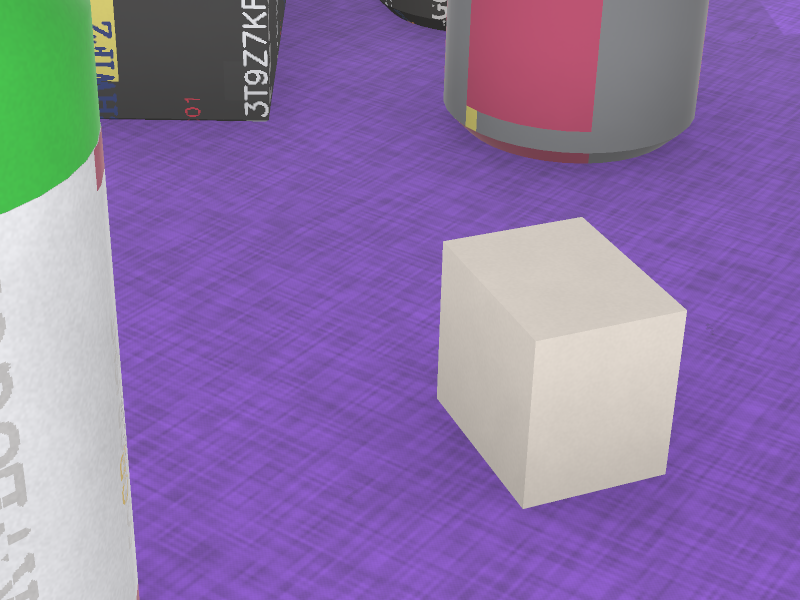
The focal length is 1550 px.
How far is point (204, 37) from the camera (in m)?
0.458
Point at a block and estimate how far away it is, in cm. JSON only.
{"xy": [558, 359], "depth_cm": 29.3}
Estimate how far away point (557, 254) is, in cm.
31.9
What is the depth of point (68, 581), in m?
0.218
